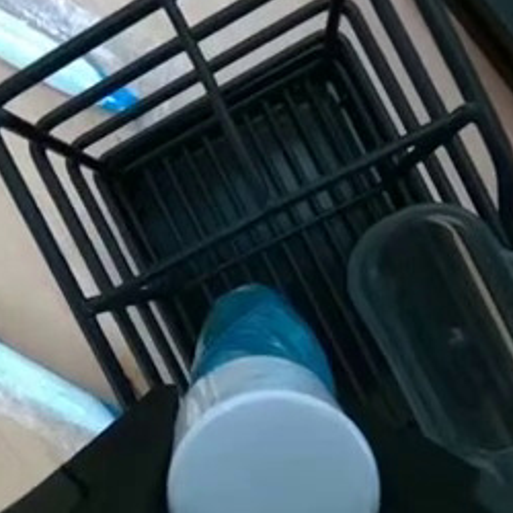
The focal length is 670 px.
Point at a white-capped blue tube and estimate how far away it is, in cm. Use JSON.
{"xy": [271, 466], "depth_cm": 7.0}
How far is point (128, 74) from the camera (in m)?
0.17
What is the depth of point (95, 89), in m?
0.16
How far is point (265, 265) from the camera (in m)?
0.20
